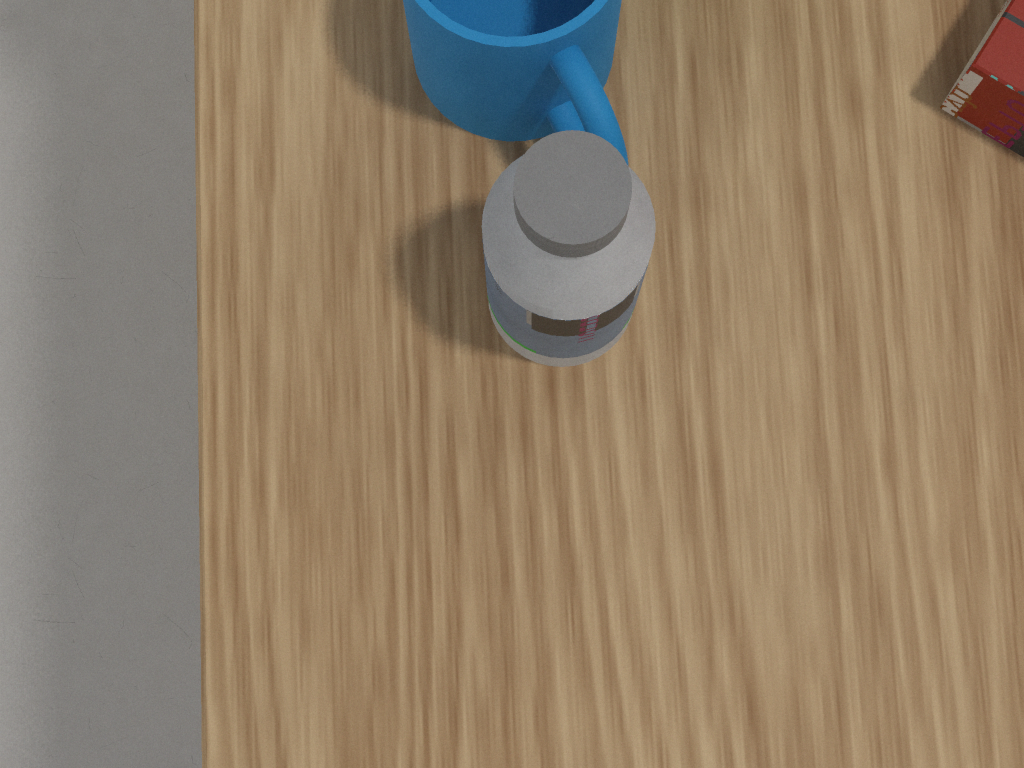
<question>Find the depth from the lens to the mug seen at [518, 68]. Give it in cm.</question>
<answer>46.3cm.</answer>
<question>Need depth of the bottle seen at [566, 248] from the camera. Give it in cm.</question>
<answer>40.3cm.</answer>
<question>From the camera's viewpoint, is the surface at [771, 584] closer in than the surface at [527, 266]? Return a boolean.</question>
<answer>False</answer>
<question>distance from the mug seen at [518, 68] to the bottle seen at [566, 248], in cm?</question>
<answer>8.4cm.</answer>
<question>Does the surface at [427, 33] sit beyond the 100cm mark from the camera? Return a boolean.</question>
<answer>False</answer>
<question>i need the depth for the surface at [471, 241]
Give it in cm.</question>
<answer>52.0cm.</answer>
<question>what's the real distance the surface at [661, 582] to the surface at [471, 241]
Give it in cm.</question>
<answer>12.6cm.</answer>
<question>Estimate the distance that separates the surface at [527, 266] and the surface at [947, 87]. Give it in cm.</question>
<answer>18.8cm.</answer>
